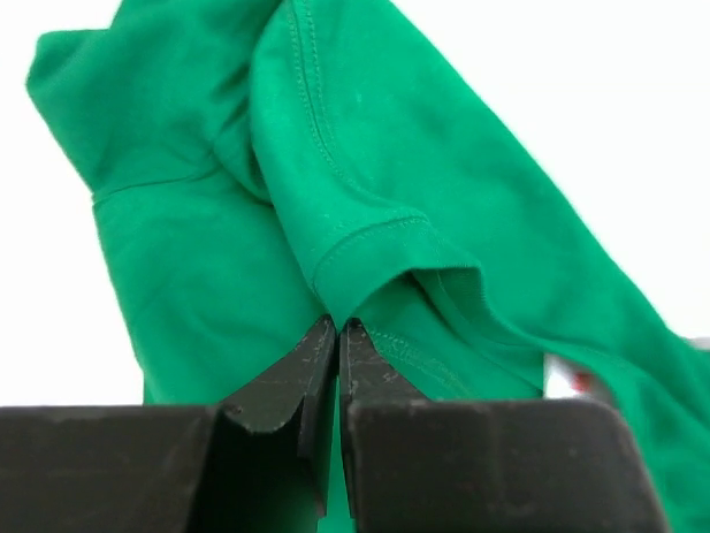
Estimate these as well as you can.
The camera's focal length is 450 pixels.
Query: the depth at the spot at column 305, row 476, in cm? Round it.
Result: Approx. 7 centimetres.
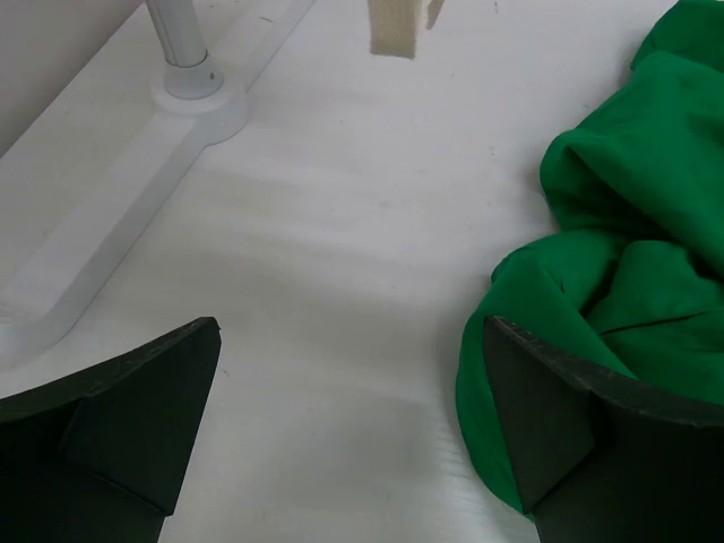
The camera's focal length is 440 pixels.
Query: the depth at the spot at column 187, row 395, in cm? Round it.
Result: Approx. 12 centimetres.
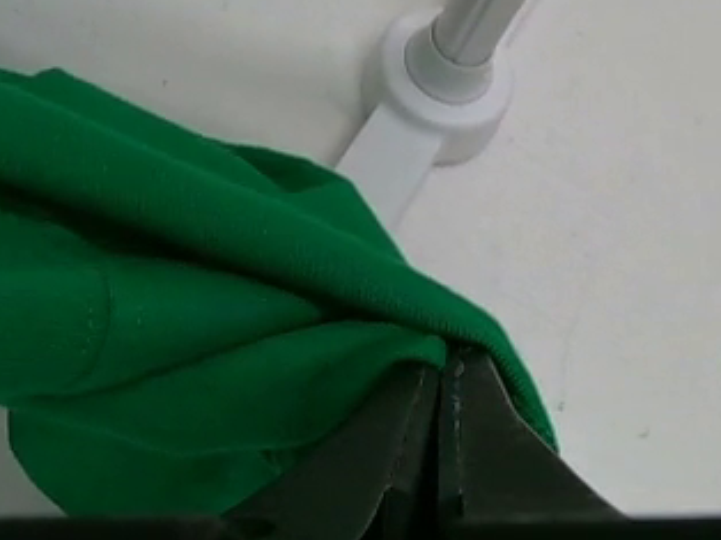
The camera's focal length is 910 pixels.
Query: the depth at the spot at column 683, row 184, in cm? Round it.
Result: Approx. 40 centimetres.
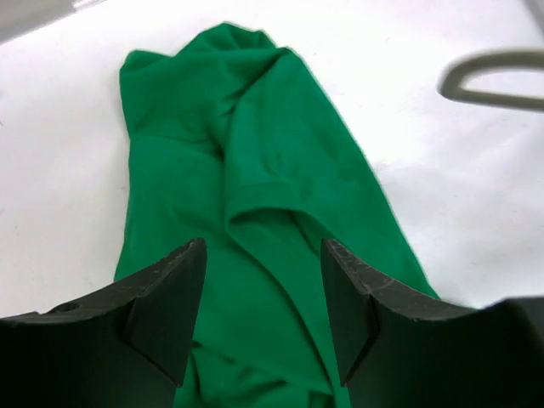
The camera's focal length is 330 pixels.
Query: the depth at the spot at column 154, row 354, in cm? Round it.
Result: Approx. 9 centimetres.
